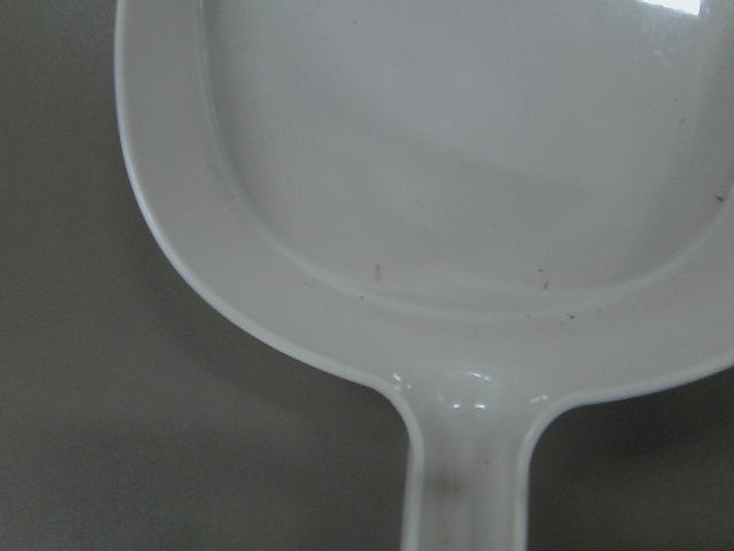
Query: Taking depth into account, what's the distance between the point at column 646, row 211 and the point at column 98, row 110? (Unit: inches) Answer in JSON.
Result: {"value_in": 8.2}
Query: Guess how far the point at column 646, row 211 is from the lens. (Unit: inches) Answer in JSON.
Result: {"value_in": 7.4}
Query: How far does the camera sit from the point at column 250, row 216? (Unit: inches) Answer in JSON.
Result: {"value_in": 7.9}
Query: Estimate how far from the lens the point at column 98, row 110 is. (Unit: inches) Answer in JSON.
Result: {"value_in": 8.1}
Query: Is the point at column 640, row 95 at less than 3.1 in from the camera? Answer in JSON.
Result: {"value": false}
